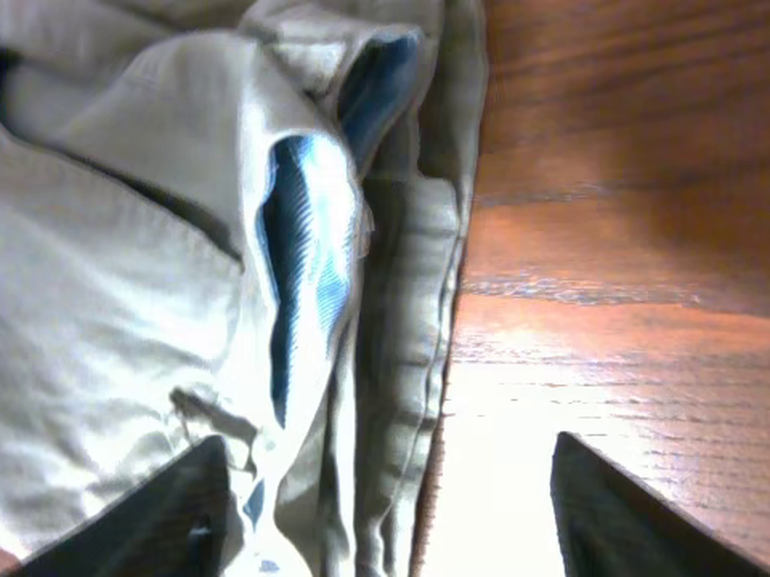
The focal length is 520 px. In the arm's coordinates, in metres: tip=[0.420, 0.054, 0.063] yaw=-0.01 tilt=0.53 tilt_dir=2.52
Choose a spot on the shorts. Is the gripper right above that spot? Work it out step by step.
Shorts: pixel (89, 274)
Where the gripper would land: (493, 370)
Gap right in the picture: about -0.165 m
Gap up in the picture: about 0.022 m
Picture right, in the arm's axes = (cos(yaw), sin(yaw)) = (cos(-0.01), sin(-0.01)) = (1.000, -0.010)
Picture up, in the arm's axes = (-sin(yaw), cos(yaw)) = (0.010, 1.000)
Move = gap right * picture right + gap up * picture up = -0.165 * (1.000, -0.010) + 0.022 * (0.010, 1.000) = (-0.165, 0.024) m
Goal = tip + move = (0.420, 0.054) + (-0.165, 0.024) = (0.255, 0.078) m
Distance to move = sqrt((-0.165)^2 + 0.024^2) = 0.167 m
Lined up (within 0.02 m)? 0.167 >= 0.02, so no
